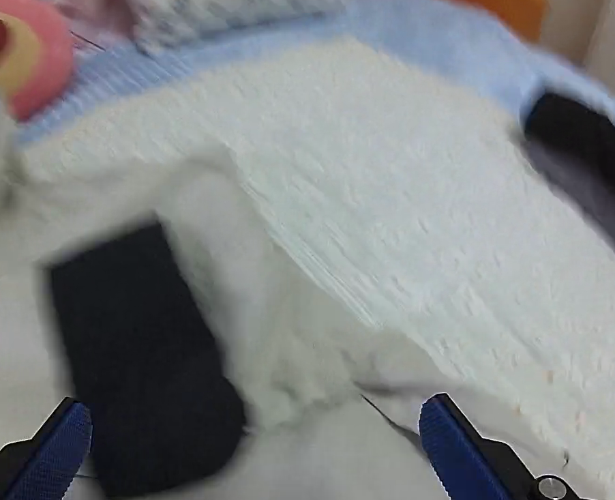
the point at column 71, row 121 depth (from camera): 43.7 cm
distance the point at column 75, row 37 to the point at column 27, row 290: 55.2 cm
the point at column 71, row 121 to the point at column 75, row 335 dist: 34.3 cm
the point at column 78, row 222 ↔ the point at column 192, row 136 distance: 16.5 cm
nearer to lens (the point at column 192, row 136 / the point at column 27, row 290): the point at column 27, row 290
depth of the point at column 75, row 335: 20.9 cm
